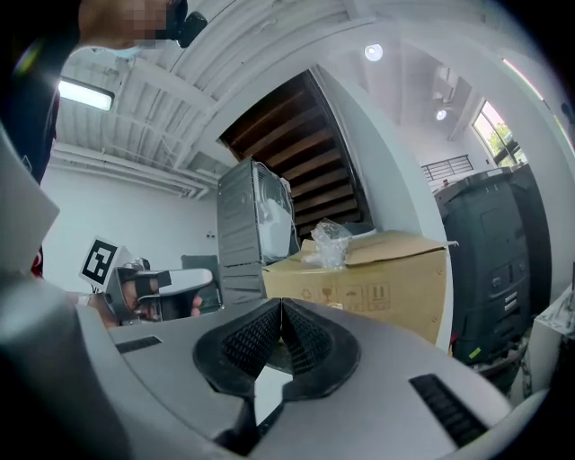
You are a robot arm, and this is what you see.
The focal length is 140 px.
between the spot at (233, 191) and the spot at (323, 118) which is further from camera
spot at (323, 118)
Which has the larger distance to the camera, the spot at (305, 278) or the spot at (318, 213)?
spot at (318, 213)
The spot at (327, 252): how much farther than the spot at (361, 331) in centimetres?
39.1
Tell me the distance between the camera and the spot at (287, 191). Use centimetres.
130.9
